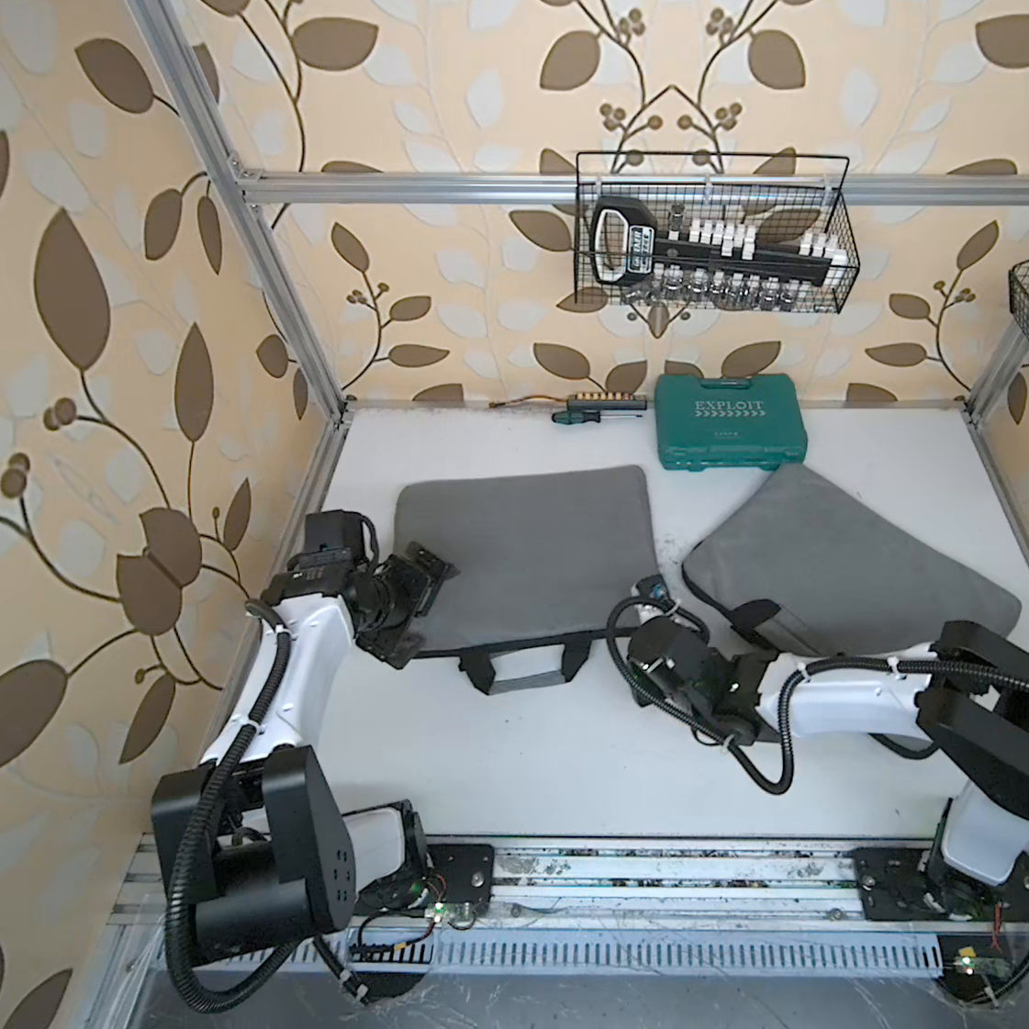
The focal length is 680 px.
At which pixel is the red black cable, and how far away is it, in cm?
(557, 398), 125.1 cm
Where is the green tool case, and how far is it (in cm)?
(753, 424), 114.8 cm
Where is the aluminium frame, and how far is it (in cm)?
(532, 882), 76.7 cm
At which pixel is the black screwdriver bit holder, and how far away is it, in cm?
(583, 408), 121.4 cm
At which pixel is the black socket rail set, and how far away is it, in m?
(629, 240), 0.855 m
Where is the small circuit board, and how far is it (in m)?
(968, 962), 0.711 m
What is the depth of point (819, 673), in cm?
58.8
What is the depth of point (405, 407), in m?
1.24
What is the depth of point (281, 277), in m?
1.05
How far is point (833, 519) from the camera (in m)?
1.05
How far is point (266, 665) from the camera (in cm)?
50.9
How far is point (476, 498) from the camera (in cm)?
108.2
